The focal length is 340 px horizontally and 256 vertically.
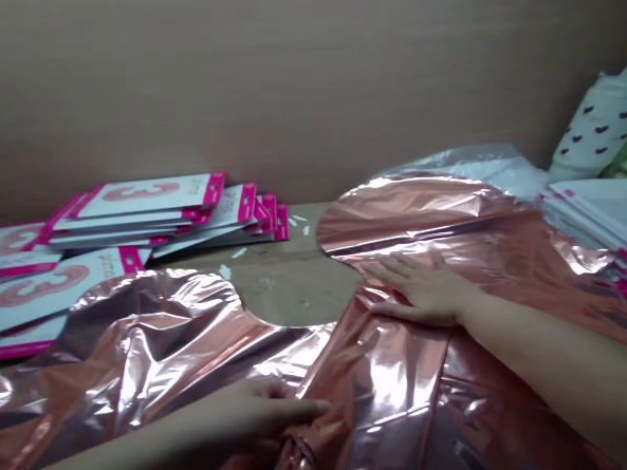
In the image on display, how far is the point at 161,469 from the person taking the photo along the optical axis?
15.8 cm

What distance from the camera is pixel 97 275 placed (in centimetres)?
44.2

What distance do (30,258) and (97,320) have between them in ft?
0.624

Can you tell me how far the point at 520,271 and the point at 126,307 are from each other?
48.9cm

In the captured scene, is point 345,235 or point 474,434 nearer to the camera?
point 474,434

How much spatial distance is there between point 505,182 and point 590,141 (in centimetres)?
14.0

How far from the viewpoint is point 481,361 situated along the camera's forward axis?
0.308m

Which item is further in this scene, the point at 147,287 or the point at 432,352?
the point at 147,287

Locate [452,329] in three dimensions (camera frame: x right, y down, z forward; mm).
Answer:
(151, 134, 336)

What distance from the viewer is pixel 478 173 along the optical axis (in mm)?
552

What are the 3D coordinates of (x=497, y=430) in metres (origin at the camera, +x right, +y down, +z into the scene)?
(0.156, 0.218, 0.236)

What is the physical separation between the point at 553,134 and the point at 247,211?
527 mm

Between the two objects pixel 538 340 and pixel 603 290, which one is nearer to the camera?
pixel 538 340

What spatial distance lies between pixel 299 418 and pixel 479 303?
0.706 ft

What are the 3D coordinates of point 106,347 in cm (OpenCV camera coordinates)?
(-21.6, 15.8, 35.7)

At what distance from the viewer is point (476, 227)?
49.1 cm

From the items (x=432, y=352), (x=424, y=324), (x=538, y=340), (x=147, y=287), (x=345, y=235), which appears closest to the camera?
(x=538, y=340)

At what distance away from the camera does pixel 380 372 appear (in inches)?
11.29

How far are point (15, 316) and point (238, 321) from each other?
0.802 ft

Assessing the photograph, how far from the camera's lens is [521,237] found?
18.30 inches

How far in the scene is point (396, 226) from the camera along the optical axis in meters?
0.517

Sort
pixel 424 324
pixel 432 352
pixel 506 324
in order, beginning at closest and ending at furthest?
1. pixel 506 324
2. pixel 432 352
3. pixel 424 324

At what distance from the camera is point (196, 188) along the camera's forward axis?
1.783 ft
